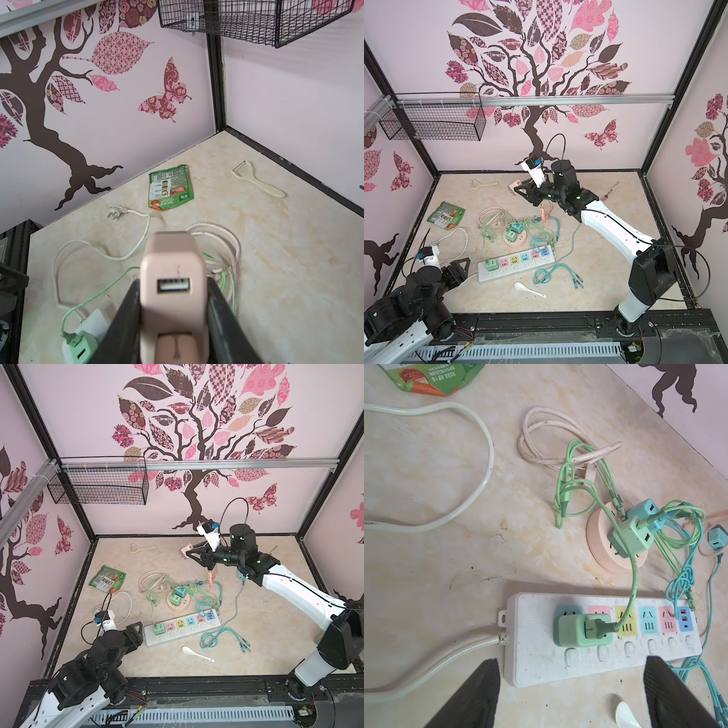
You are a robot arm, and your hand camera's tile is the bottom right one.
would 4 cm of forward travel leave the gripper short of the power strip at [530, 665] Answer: Yes.
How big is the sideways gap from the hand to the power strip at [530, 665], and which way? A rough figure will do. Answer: Left 4 cm.
